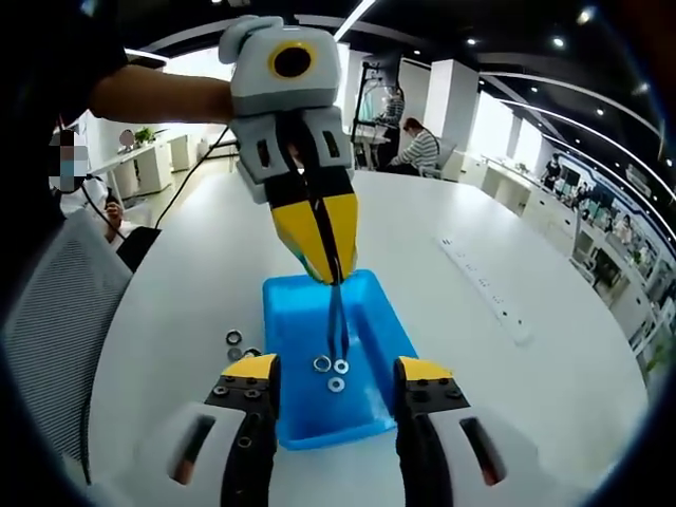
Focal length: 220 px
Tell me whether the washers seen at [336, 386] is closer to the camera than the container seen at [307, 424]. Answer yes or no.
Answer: no
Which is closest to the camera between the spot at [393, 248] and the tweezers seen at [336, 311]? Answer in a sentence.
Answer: The tweezers seen at [336, 311] are nearer the lens.
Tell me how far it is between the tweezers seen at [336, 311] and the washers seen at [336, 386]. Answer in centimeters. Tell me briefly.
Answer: Straight line: 10 cm.
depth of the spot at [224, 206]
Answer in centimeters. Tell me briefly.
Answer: Depth: 47 cm.
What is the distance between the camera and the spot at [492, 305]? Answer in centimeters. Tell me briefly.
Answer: About 29 cm.
